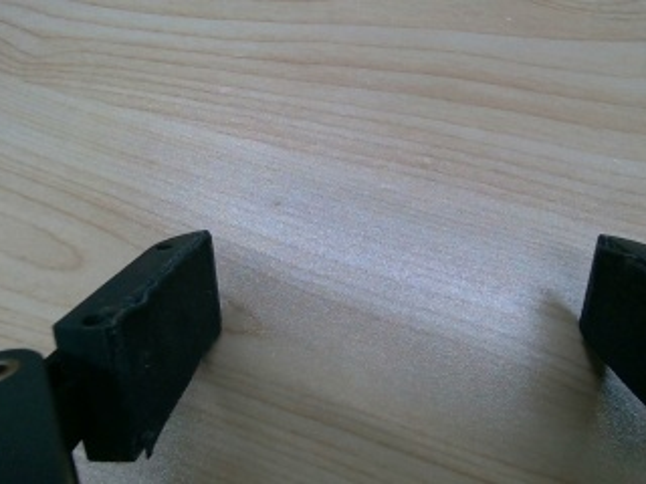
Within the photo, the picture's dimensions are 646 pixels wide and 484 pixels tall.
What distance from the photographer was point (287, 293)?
104 millimetres

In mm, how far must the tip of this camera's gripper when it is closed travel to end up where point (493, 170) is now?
38

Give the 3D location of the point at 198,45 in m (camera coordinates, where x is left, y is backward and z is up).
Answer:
(0.040, -0.145, 0.063)

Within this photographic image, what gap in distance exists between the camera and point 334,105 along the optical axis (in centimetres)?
12.9

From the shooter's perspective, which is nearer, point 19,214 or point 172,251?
point 172,251

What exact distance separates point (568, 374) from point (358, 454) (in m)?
0.05

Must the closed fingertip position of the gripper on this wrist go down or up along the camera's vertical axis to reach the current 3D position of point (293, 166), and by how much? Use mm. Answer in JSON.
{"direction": "up", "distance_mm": 27}

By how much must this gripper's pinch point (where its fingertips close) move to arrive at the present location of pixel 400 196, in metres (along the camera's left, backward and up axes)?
(-0.001, -0.003, 0.018)

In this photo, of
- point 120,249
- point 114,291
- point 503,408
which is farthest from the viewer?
point 120,249

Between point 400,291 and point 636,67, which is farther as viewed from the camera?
point 636,67

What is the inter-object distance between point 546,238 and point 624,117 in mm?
50

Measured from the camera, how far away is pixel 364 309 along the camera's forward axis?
10.1 centimetres

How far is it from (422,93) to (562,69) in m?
0.04

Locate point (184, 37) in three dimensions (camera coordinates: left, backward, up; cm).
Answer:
(4.5, -14.7, 6.7)

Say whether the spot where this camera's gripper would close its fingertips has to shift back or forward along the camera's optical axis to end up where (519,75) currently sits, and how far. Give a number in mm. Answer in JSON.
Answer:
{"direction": "forward", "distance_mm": 19}

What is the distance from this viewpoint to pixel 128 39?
0.15 m

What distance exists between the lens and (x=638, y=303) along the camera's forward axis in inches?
2.74

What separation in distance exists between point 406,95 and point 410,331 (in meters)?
0.07

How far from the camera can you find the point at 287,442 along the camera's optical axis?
0.09 m

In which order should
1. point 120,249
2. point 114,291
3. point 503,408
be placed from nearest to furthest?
point 114,291, point 503,408, point 120,249

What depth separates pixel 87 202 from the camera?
12.0 centimetres

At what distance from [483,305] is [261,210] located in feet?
0.20

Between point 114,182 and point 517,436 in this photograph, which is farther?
point 114,182

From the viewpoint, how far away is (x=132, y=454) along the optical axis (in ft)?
0.21

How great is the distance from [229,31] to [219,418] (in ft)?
0.39

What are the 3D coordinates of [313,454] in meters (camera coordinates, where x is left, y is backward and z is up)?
(0.002, -0.088, -0.043)

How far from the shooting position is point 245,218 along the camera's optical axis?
0.11 m
